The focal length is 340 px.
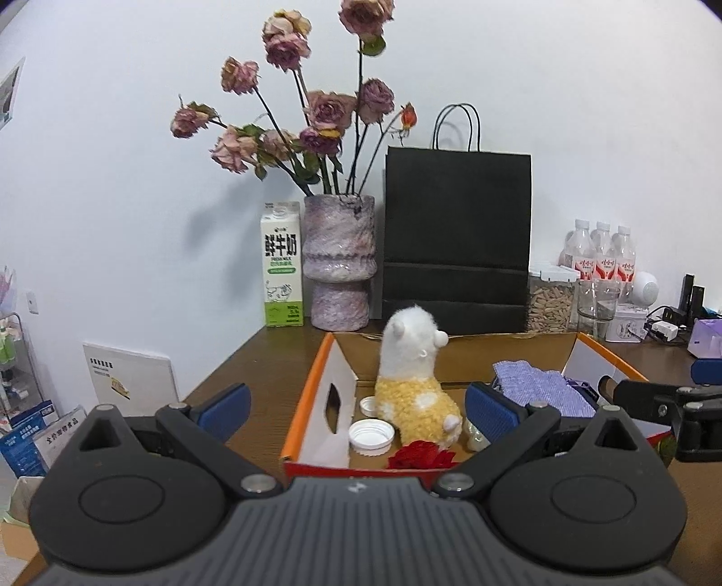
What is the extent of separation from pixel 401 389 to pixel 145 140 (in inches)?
34.02

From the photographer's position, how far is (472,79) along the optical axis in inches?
21.91

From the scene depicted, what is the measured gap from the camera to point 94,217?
2.456 feet

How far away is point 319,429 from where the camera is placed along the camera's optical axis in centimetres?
24.3

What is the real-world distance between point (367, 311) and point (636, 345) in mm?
555

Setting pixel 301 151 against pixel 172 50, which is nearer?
pixel 301 151

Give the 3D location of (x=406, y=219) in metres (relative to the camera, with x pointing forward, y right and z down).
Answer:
(0.550, 0.080, -0.137)

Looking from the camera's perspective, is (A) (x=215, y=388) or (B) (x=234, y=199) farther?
(B) (x=234, y=199)

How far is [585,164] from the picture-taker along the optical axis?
0.56 metres

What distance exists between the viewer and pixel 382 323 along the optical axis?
0.59 metres

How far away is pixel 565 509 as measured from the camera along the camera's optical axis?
0.04 m

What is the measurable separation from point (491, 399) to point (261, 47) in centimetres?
82.4

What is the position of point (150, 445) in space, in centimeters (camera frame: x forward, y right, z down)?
(8.0, -6.2, 4.3)

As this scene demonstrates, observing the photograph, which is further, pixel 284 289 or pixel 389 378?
pixel 284 289

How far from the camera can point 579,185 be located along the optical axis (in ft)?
1.90

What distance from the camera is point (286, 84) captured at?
0.61m

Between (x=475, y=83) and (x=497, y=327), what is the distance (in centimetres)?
49.5
